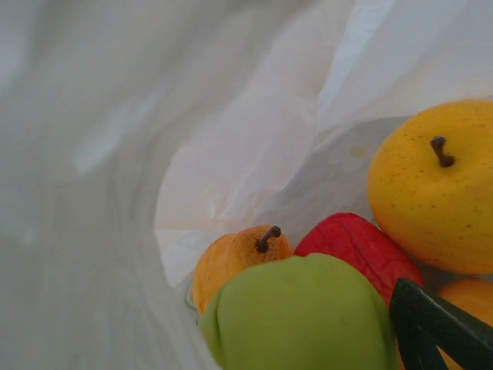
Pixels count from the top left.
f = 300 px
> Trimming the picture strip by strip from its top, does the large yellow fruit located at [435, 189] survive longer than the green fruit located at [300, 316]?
No
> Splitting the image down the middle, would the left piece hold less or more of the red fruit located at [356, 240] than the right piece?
Less
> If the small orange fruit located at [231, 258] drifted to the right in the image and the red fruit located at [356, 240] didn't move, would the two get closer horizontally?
Yes
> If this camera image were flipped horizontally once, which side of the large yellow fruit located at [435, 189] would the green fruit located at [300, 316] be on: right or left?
Right
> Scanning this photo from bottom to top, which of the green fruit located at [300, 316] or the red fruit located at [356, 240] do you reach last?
The red fruit
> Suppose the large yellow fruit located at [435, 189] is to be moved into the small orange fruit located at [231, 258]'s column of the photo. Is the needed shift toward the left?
Yes
